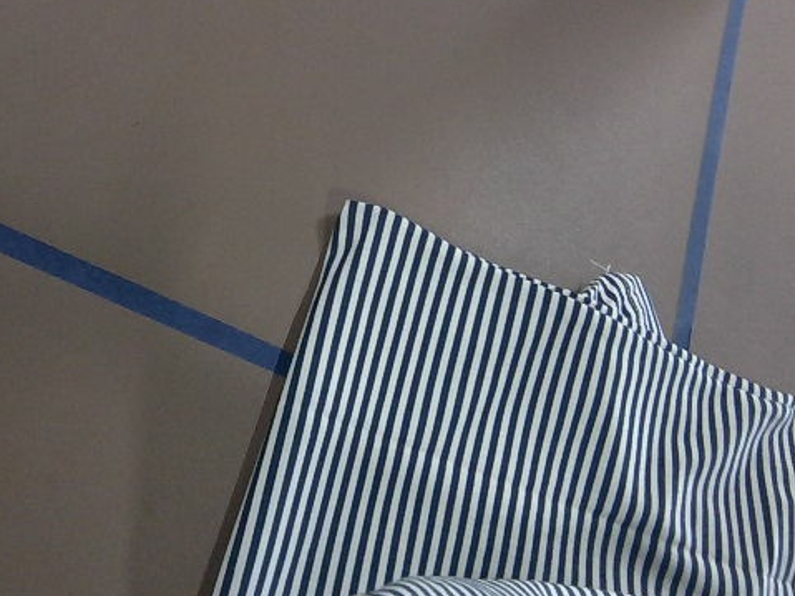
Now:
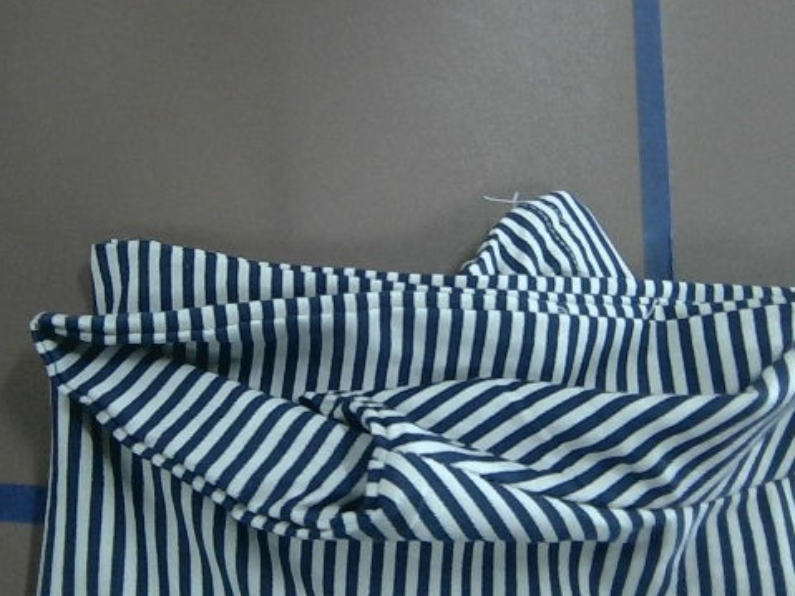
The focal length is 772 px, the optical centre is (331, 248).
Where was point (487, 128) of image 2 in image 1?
[595, 218]
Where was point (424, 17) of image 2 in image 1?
[571, 135]
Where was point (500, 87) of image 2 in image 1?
[608, 196]
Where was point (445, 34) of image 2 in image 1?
[582, 150]
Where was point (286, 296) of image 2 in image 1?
[460, 273]
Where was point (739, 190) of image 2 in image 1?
[739, 313]
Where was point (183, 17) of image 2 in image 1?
[425, 80]
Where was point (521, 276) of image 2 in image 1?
[607, 312]
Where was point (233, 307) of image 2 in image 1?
[434, 266]
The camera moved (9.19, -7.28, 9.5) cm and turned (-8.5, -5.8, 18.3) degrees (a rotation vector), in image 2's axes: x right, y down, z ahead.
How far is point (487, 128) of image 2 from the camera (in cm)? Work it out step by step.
Same point in image 1: (595, 218)
Lens distortion: small
Corrected for the turn = (595, 218) rotated by (8.5, 5.8, -18.3) degrees = (649, -1)
Disparity in x = 649 - 487 = 162 px
Pixels from centre = 649 - 331 = 318 px
Depth = (focal length · move right - pixels from centre · move ahead) / disparity = (772 · 9.19 - 318 · 9.5) / 162 = (7094.68 - 3021) / 162 = 4073.68 / 162 = 25.1 cm
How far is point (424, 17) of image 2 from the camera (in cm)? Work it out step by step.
Same point in image 1: (571, 135)
Lens distortion: small
Corrected for the turn = (571, 135) rotated by (8.5, 5.8, -18.3) degrees = (599, -79)
Disparity in x = 599 - 424 = 175 px
Pixels from centre = 599 - 331 = 268 px
Depth = (focal length · move right - pixels from centre · move ahead) / disparity = (772 · 9.19 - 268 · 9.5) / 175 = (7094.68 - 2546) / 175 = 4548.68 / 175 = 26.0 cm
